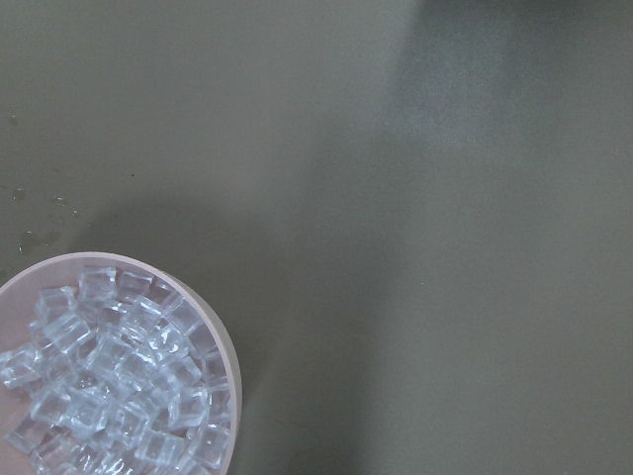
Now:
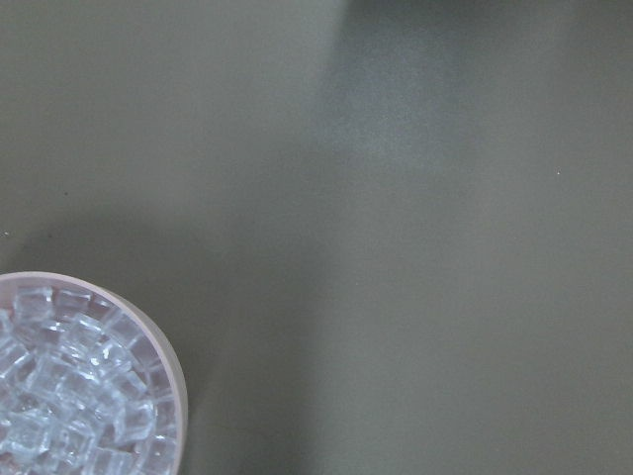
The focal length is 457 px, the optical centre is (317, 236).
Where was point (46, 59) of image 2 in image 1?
[120, 41]
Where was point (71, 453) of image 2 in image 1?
[126, 433]
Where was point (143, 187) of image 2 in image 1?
[208, 172]
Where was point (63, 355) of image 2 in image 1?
[123, 336]
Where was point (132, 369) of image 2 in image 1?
[188, 355]
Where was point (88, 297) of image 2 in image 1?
[150, 280]
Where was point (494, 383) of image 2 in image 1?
[569, 402]
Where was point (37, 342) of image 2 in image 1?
[99, 321]
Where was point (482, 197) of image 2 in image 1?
[568, 197]
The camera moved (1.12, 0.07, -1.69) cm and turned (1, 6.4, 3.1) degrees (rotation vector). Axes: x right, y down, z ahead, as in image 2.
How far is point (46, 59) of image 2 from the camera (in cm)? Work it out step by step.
Same point in image 1: (120, 41)
Lens distortion: small
With the camera's turn undone = (120, 41) rotated by (-1, -6.4, -3.1) degrees = (47, 52)
Shift in y = 52 − 59 = -7 px, too small to triangulate
Depth by eye ≈ 41.0 cm
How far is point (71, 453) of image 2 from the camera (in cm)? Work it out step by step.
Same point in image 1: (126, 433)
Lens distortion: small
With the camera's turn undone = (126, 433) rotated by (-1, -6.4, -3.1) degrees = (73, 466)
Shift in y = 466 − 453 = 13 px
Pixels from centre = 466 − 236 = 230 px
Depth = (focal length × move down − pixels from centre × move ahead) / shift = (457 × 0.07 − 230 × (-1.69)) / 13 = (31.99 − (-388.7)) / 13 = 420.69 / 13 = 32.4 cm
